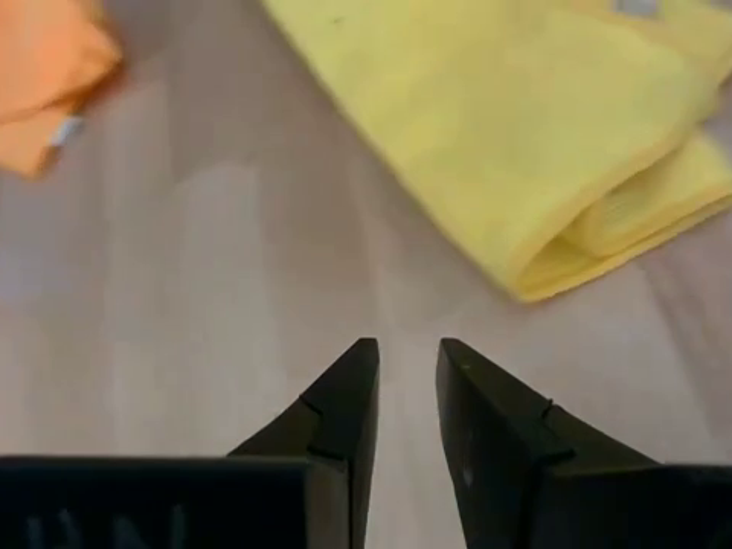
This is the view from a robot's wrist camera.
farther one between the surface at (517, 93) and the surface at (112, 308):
The surface at (112, 308)
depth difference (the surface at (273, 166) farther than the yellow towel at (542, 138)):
7.1 cm
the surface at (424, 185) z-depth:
19.0 cm
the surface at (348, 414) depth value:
7.0 cm
